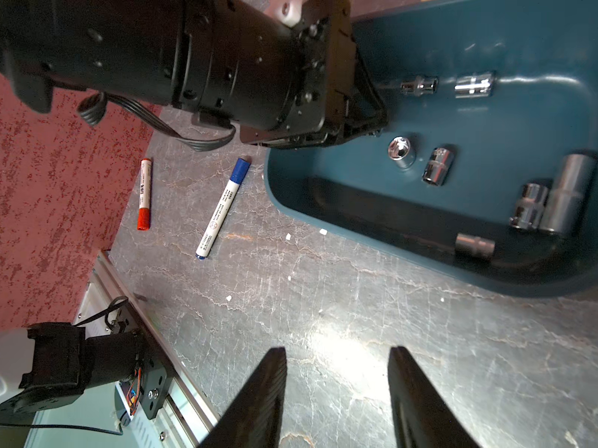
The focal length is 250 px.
<question>Want to know: the blue marker seen at (241,165) or the shallow dark teal tub seen at (592,64), nearer the gripper tips? Answer in a sentence.</question>
<answer>It's the shallow dark teal tub.</answer>
